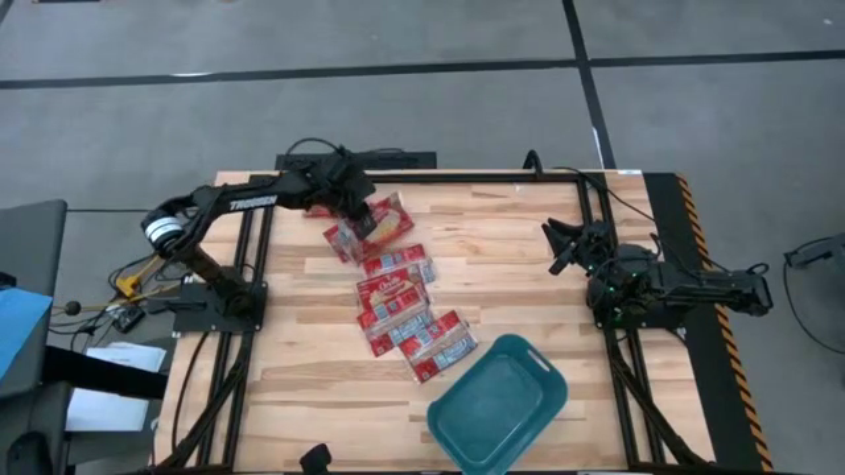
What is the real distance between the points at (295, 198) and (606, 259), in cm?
63.5
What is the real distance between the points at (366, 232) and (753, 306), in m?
0.825
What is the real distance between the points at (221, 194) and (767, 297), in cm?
108.8
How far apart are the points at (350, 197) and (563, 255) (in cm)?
46.9
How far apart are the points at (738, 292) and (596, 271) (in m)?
0.279
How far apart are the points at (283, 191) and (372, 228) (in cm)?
23.4
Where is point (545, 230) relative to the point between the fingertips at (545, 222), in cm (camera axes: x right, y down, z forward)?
-0.5, 1.8, -1.8
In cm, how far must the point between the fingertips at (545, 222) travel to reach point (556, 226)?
2.7
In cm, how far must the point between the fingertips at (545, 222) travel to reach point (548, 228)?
3.0
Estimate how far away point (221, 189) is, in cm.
72.2
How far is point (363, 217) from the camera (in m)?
0.953
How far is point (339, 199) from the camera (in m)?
0.927
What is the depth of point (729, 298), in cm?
88.3
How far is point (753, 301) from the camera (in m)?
0.850
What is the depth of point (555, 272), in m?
0.860
